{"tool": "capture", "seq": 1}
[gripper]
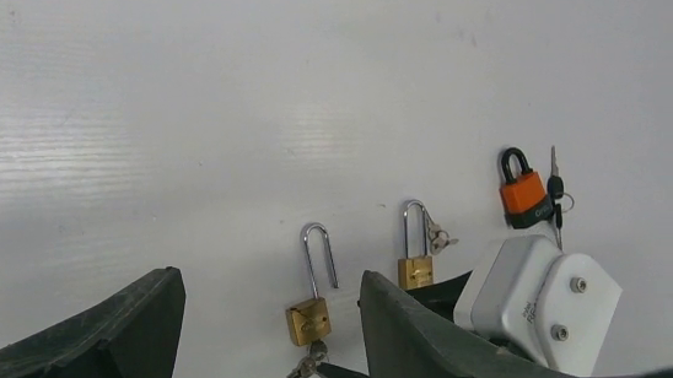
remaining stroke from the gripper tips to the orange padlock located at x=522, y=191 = 222 mm
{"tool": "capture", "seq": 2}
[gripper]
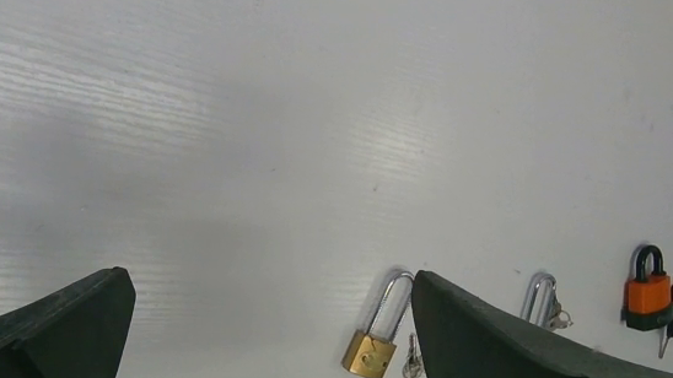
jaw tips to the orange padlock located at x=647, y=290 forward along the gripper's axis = 140 mm
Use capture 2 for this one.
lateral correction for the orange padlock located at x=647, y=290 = right 320 mm
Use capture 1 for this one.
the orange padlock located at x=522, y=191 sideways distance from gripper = right 219 mm
